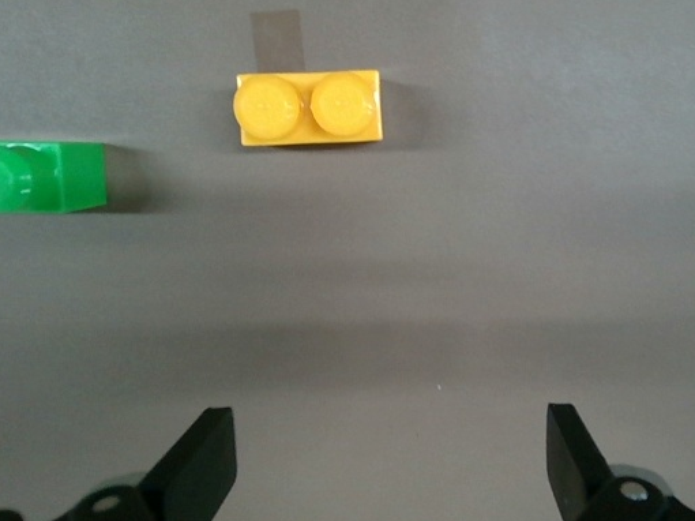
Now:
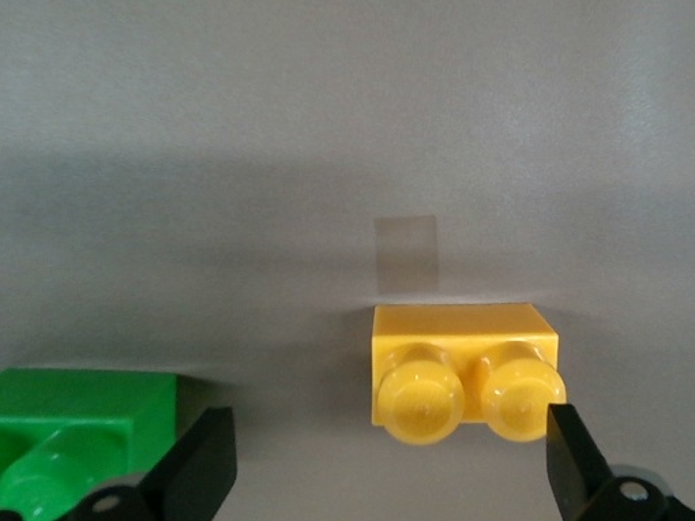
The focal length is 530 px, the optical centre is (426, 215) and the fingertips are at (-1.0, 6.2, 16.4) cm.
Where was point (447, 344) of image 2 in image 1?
[292, 78]
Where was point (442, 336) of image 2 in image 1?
[289, 74]
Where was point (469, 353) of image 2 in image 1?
[309, 84]
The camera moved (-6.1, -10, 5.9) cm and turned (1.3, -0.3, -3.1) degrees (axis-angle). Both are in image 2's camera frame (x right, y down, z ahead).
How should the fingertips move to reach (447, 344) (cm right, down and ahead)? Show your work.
Match in image 1: (292, 78)
Lens distortion: small
Without the rotation = (292, 78) rotated by (-1.3, 0.3, 3.1) degrees = (303, 84)
Shift in y = 84 − 344 = -260 px
Pixels from centre = 84 − 215 = -131 px
Depth = (focal length × move down − pixels from centre × move ahead) ÷ shift = (530 × (-10) − (-131) × 5.9) ÷ (-260) = (-5300 − (-772.9)) ÷ (-260) = -4527.1 ÷ (-260) = 17.4 cm
Right of the camera = (x − centre x) × depth ÷ focal length = (447 − 426) × 17.4 ÷ 530 = 0.7 cm
Down from the camera = (y − centre y) × depth ÷ focal length = (344 − 215) × 17.4 ÷ 530 = 4.2 cm
From the fingertips = (right, down, depth) − fingertips = (0.7, 4.2, 17.4) − (-1.0, 6.2, 16.4) = (1.7, -2.0, 1.0) cm
Is that point where the fingertips would close? no
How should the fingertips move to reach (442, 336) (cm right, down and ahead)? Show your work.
Match in image 1: (289, 74)
Lens distortion: small
Without the rotation = (289, 74) rotated by (-1.3, 0.3, 3.1) degrees = (300, 80)
Shift in y = 80 − 336 = -256 px
Pixels from centre = 80 − 215 = -135 px
Depth = (focal length × move down − pixels from centre × move ahead) ÷ shift = (530 × (-10) − (-135) × 5.9) ÷ (-256) = (-5300 − (-796.5)) ÷ (-256) = -4503.5 ÷ (-256) = 17.6 cm
Right of the camera = (x − centre x) × depth ÷ focal length = (442 − 426) × 17.6 ÷ 530 = 0.5 cm
Down from the camera = (y − centre y) × depth ÷ focal length = (336 − 215) × 17.6 ÷ 530 = 4.0 cm
From the fingertips = (right, down, depth) − fingertips = (0.5, 4.0, 17.6) − (-1.0, 6.2, 16.4) = (1.5, -2.2, 1.2) cm
Is that point where the fingertips would close? no
